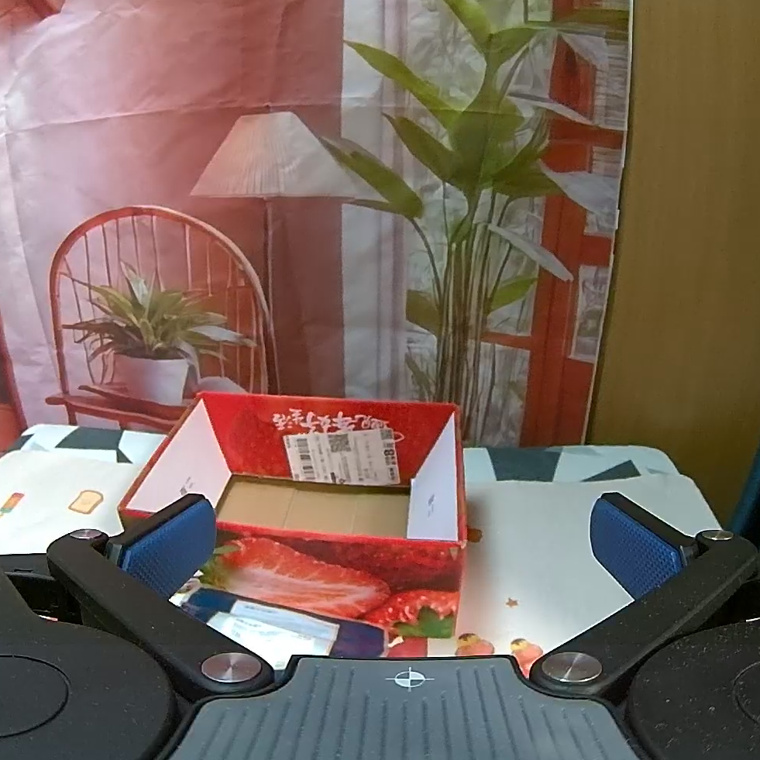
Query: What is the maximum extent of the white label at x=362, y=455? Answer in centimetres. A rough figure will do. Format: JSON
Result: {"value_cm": 13}
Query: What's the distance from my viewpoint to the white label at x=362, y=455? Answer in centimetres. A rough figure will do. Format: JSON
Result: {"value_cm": 67}
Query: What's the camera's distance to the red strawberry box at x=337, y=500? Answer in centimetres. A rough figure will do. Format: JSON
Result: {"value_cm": 68}
